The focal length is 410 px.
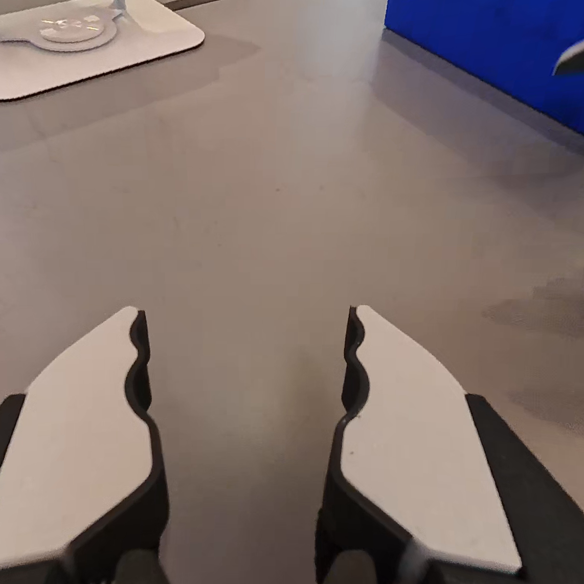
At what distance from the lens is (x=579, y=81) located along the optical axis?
1.212 ft

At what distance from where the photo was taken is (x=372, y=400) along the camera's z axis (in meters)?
0.087

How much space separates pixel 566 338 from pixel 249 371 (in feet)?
0.580

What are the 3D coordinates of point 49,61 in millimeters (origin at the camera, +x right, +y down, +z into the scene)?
(-227, -209, 388)

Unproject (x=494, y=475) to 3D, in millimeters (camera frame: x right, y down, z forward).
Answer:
(35, 33, 72)

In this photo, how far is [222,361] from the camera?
0.208 metres

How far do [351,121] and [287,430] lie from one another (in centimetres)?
27.8

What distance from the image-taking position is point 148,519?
0.212ft

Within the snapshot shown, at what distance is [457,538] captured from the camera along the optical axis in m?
0.061

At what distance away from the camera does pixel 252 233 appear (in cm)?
27.3

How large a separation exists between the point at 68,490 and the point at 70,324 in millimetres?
173

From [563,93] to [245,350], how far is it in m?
0.352

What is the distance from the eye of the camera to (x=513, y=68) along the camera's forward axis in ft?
1.336

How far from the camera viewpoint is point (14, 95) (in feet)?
1.130

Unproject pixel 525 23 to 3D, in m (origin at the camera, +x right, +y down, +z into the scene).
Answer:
(0.184, -0.211, 0.383)

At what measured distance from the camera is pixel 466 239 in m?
0.289
